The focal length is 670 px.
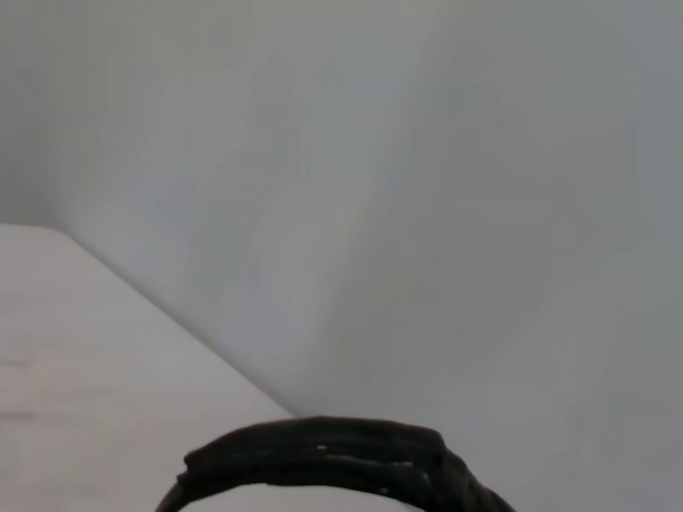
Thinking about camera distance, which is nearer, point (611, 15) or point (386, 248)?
point (611, 15)

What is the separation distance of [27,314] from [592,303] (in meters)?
0.461

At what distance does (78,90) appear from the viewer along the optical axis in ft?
2.603

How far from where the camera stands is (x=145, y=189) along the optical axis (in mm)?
715

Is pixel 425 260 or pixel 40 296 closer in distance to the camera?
pixel 425 260

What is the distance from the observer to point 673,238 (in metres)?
0.388

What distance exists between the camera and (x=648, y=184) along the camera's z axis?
396 millimetres

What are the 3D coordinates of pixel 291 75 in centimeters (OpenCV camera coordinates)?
(-4.2, -15.4, 57.7)

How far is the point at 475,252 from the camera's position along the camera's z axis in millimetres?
470

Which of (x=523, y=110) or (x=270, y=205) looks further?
(x=270, y=205)

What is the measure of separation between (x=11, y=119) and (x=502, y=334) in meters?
0.737

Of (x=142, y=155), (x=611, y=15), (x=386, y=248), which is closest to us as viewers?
(x=611, y=15)

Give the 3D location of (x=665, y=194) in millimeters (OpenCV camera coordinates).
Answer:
(186, -35, 390)

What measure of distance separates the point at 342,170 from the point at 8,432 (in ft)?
0.983

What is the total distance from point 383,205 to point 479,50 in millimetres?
132

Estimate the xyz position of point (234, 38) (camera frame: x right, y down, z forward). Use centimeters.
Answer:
(-9.7, -19.9, 62.1)

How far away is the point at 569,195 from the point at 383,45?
18.8 centimetres

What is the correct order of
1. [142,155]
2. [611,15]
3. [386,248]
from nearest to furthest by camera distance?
[611,15] → [386,248] → [142,155]

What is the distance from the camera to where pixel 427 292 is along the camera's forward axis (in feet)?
1.626

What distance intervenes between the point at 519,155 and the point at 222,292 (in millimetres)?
317

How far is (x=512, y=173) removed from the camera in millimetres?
451

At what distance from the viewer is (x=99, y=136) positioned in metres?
0.767

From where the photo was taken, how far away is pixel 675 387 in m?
0.390
